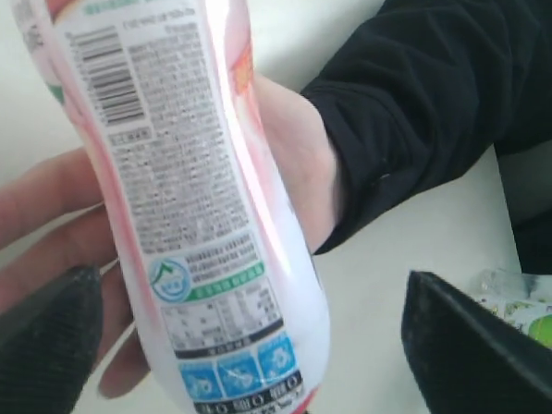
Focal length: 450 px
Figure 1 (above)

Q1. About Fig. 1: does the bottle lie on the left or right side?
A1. Left

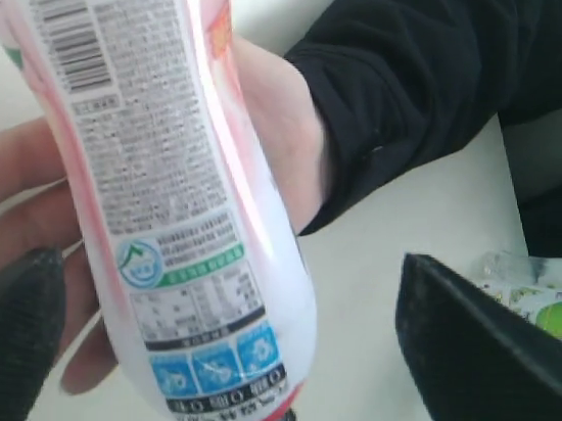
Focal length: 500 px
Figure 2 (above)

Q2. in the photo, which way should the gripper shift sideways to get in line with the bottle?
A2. Left

